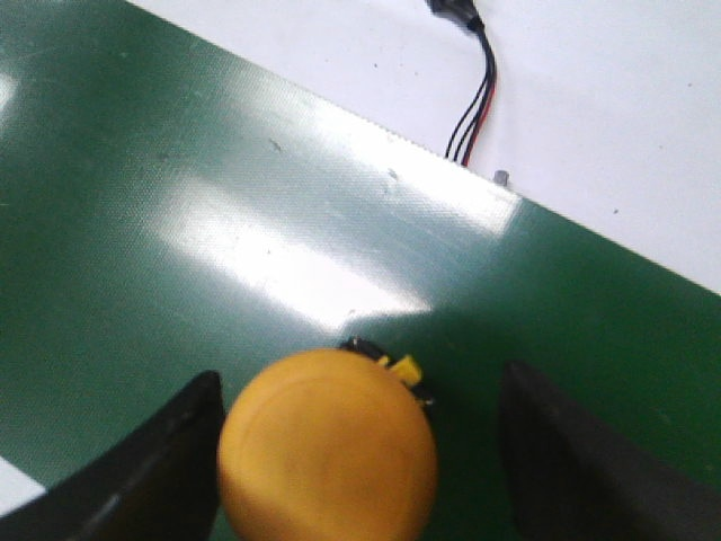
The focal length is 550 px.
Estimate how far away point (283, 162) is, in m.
0.181
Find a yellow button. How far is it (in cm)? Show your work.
Pixel: (327, 451)
Edge pixels: (220, 445), (434, 445)
Span in pixels = 434 − 220 = 214 px
Real span ≈ 3.8 cm
Depth = focal length × real span / span in pixels = 550 × 3.8 / 214 = 9.8 cm
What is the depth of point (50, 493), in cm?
7.2
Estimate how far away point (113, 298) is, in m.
0.179
